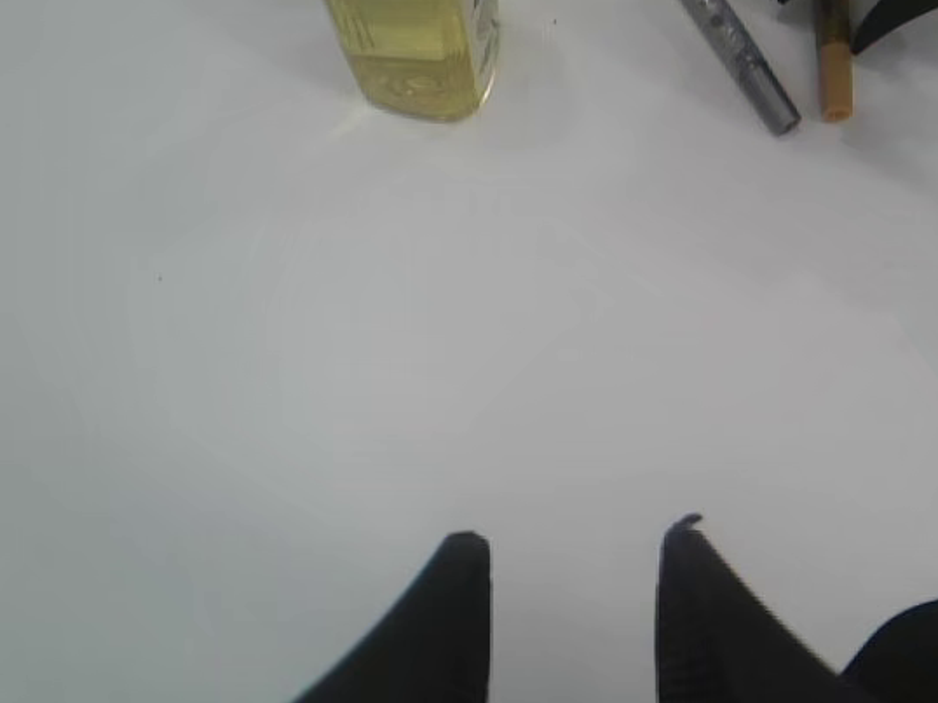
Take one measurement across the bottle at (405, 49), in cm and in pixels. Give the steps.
Real size ≈ 6.6 cm
Edge pixels: (342, 49), (497, 49)
Size in pixels = 497 - 342 = 155 px
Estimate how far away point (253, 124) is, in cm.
38.5
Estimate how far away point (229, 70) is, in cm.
39.1
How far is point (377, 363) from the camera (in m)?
0.362
